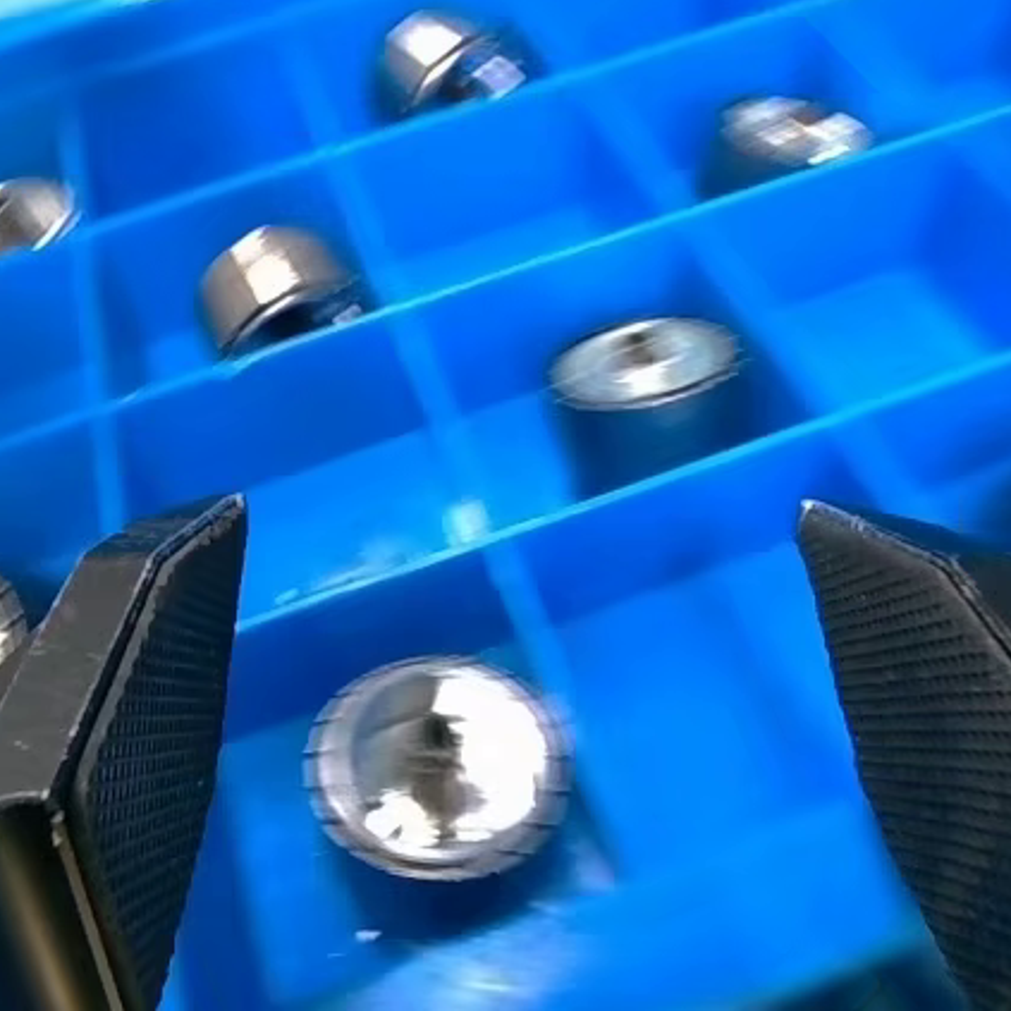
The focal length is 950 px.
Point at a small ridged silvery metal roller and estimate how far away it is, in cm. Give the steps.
Position in the image: (644, 390)
Edges: (563, 423), (740, 366)
Apparent span = sqrt((740 - 563)^2 + (423 - 366)^2) = 186 px
True span ≈ 3.0 cm
Distance = focal length * true span / apparent span = 950 * 3.0 / 186 = 15.3 cm
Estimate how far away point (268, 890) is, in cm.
13.9
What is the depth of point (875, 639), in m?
0.087
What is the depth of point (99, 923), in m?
0.063
